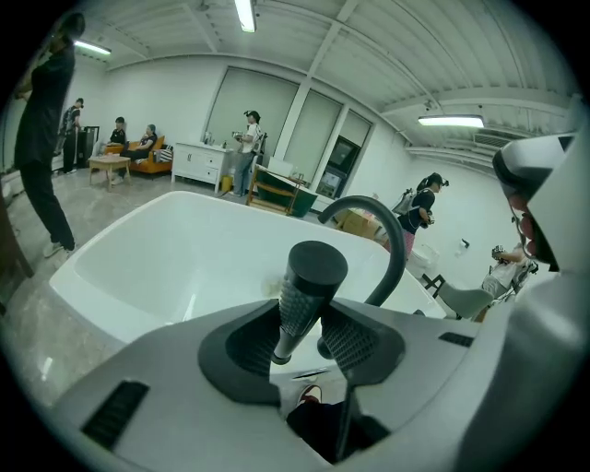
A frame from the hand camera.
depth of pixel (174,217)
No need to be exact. 58 cm
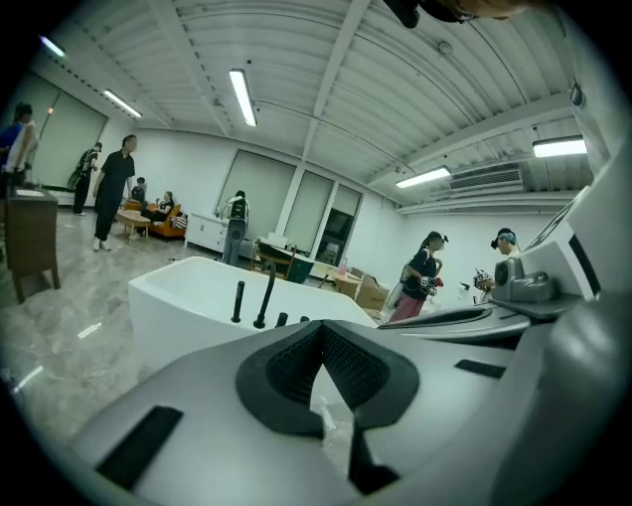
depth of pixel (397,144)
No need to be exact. 192 cm
